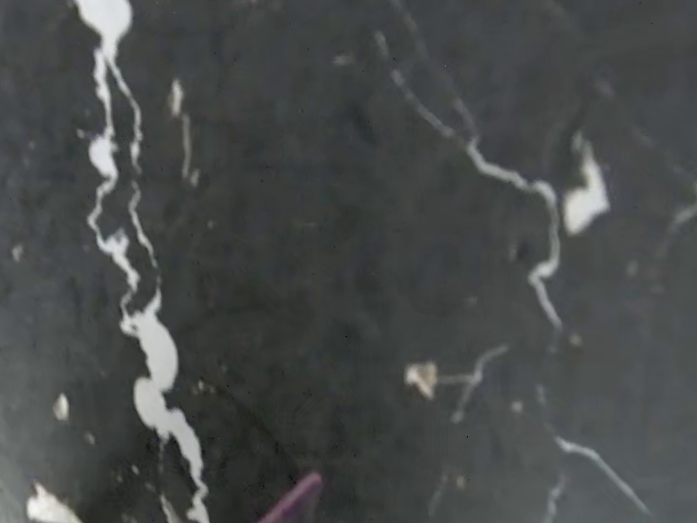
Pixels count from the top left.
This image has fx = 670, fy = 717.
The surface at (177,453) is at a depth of 10 cm.
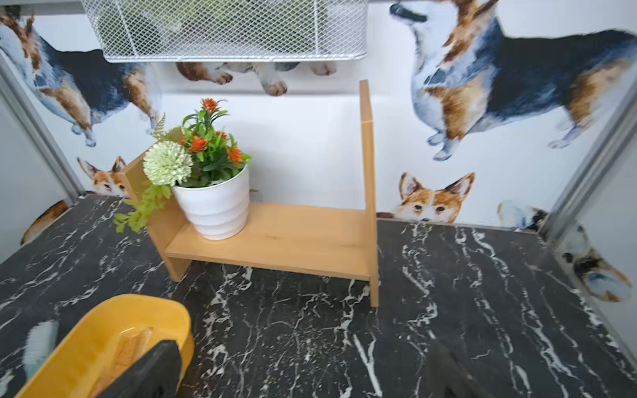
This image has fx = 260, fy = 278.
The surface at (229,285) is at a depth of 48 cm.
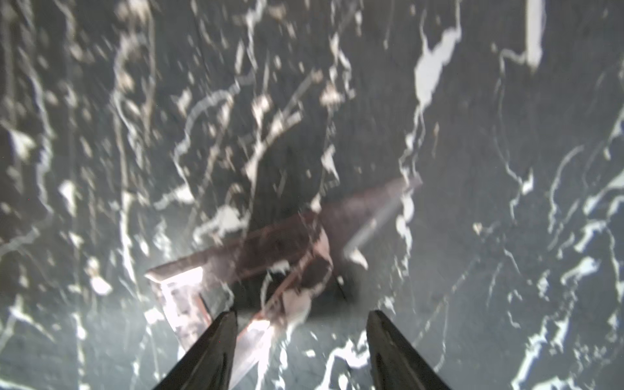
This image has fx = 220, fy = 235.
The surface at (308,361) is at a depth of 11 cm.
